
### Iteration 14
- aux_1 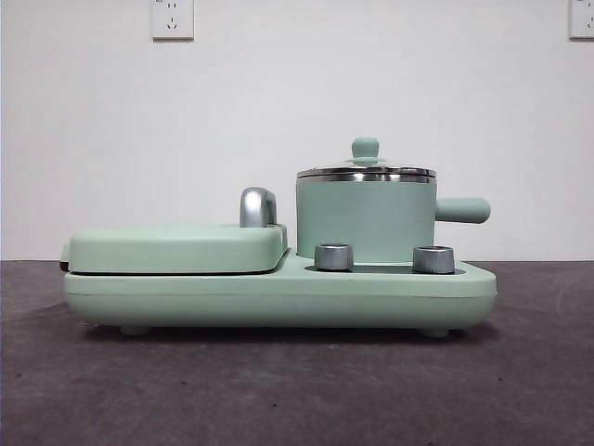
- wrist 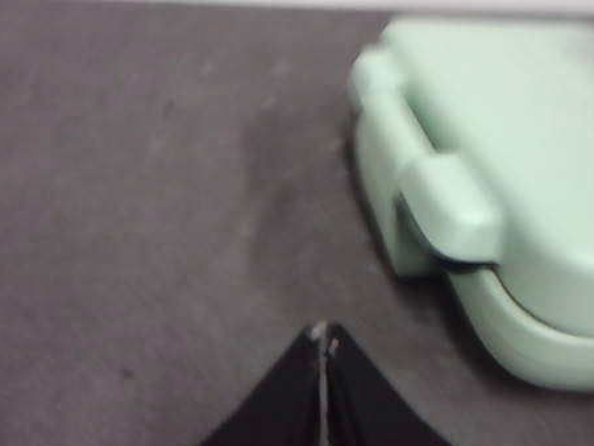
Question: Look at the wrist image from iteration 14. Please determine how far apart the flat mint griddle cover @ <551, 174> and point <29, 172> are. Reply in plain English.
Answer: 29.5 centimeters


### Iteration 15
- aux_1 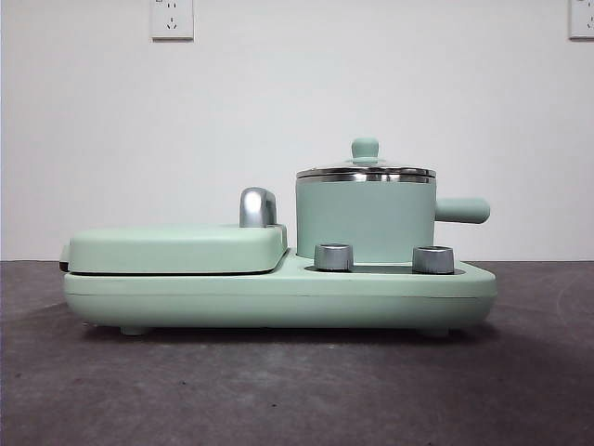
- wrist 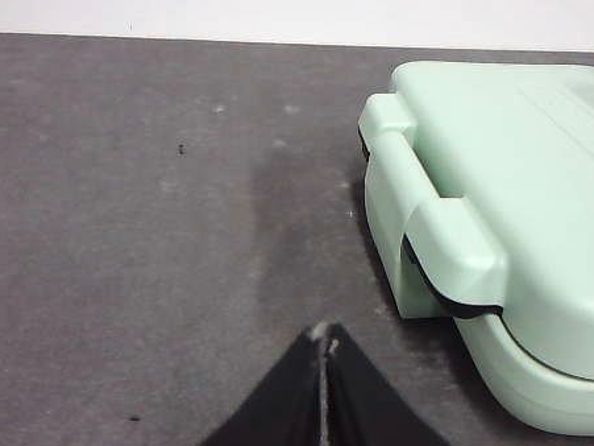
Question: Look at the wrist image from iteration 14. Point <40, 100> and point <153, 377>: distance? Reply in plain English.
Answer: About 27.7 centimeters apart.

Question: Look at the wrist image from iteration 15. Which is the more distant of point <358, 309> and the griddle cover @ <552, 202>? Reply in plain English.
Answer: Point <358, 309> is farther.

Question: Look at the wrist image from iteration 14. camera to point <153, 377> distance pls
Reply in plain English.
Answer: It's about 25.5 centimeters away.

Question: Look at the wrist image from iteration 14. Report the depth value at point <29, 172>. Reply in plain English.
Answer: Somewhere near 36.9 centimeters.

